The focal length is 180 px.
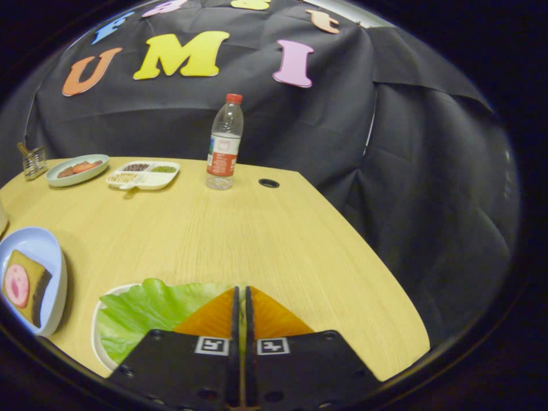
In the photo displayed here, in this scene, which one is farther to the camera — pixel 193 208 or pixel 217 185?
pixel 217 185

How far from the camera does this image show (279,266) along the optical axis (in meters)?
0.233

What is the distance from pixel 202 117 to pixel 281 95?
0.338 metres

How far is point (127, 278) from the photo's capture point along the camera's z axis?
140 millimetres

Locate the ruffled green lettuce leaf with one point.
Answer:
(139, 317)

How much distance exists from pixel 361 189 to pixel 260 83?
0.723 metres

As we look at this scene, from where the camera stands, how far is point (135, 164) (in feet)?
1.280

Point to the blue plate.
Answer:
(45, 245)

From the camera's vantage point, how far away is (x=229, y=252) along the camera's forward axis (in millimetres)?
234

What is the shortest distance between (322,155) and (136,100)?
86.0 centimetres

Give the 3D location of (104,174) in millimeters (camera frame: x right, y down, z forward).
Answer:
(-453, -102, 329)

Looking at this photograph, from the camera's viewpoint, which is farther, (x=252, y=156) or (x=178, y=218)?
(x=252, y=156)

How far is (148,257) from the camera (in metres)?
0.181

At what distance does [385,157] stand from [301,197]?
0.567 metres

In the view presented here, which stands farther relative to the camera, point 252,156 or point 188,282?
point 252,156

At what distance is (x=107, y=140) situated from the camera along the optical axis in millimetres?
472

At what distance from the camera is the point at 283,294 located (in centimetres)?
19.0

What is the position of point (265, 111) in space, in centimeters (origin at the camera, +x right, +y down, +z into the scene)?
(-2.3, -43.7, 65.5)

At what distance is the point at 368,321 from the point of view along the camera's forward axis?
0.162 meters
